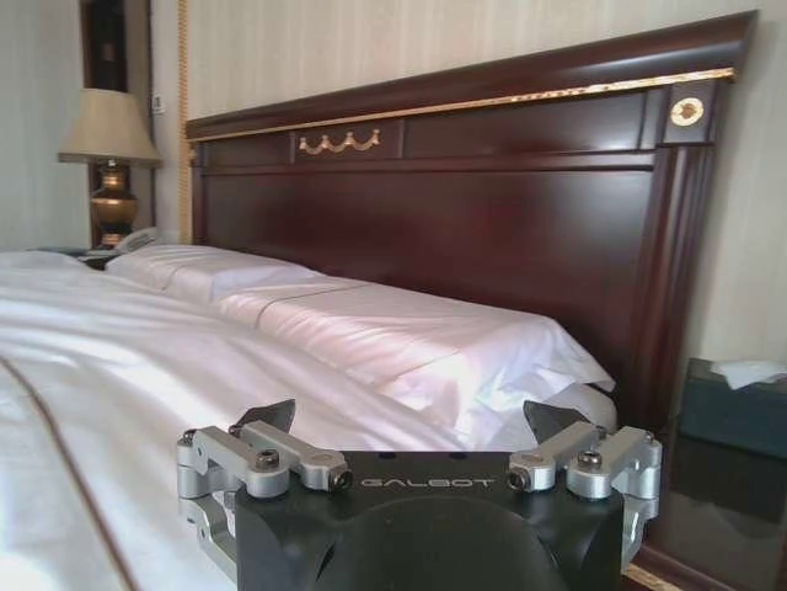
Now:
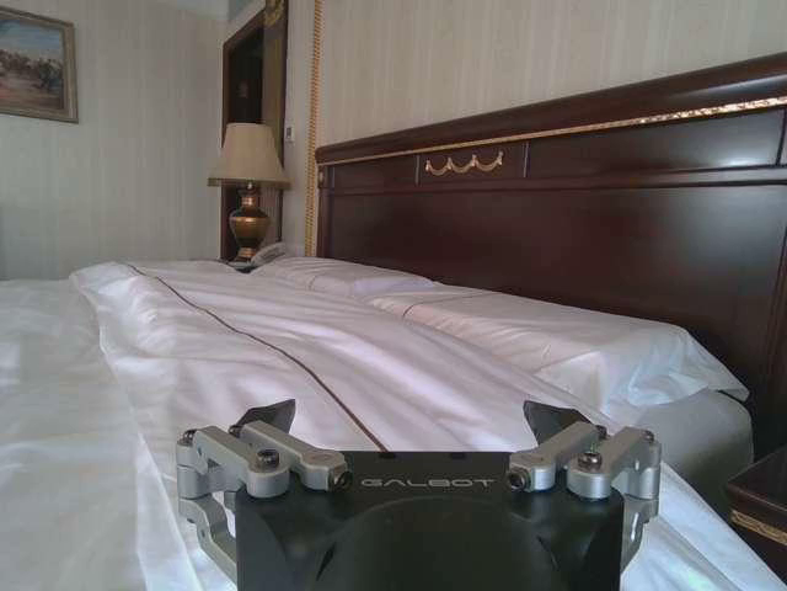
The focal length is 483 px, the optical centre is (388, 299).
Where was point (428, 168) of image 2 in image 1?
[303, 146]
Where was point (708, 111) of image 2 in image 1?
[575, 91]
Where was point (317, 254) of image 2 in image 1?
[193, 241]
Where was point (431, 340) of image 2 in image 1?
[253, 356]
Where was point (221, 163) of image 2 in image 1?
[73, 136]
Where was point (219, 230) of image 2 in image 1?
[87, 213]
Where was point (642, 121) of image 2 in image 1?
[514, 99]
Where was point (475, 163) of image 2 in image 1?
[351, 141]
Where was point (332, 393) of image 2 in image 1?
[73, 453]
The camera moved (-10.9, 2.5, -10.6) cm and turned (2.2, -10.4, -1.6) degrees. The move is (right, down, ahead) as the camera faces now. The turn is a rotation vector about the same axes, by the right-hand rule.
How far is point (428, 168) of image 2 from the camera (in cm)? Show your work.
Same point in image 1: (303, 146)
Lens distortion: small
Without the rotation = (303, 146) rotated by (-2.2, 10.4, 1.6) degrees = (396, 167)
Disparity in x = 396 - 428 = -32 px
Pixels from centre = 396 - 388 = 8 px
Depth = (focal length · move right - pixels from centre · move ahead) / disparity = (483 · (-10.9) - 8 · (-10.6)) / (-32) = (-5264.7 - (-84.8)) / (-32) = -5179.9 / (-32) = 161.9 cm
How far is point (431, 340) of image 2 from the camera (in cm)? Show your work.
Same point in image 1: (253, 356)
Lens distortion: small
Without the rotation = (253, 356) rotated by (-2.2, 10.4, 1.6) degrees = (342, 370)
Disparity in x = 342 - 431 = -89 px
Pixels from centre = 342 - 388 = -46 px
Depth = (focal length · move right - pixels from centre · move ahead) / disparity = (483 · (-10.9) - (-46) · (-10.6)) / (-89) = (-5264.7 - 487.6) / (-89) = -5752.3 / (-89) = 64.6 cm
